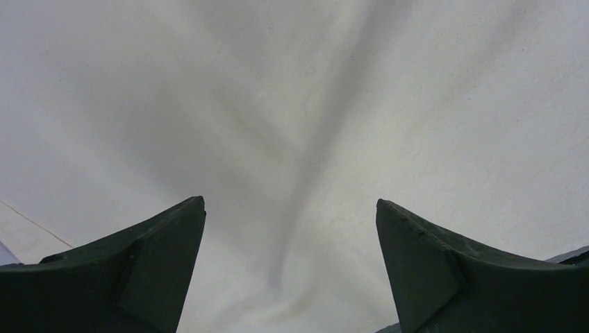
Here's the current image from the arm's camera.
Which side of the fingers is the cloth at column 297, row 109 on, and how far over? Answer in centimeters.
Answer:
right 0.5
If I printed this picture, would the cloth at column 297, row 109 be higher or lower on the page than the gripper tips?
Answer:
higher
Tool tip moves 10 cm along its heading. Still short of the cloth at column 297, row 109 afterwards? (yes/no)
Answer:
no
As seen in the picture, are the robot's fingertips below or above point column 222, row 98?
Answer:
below
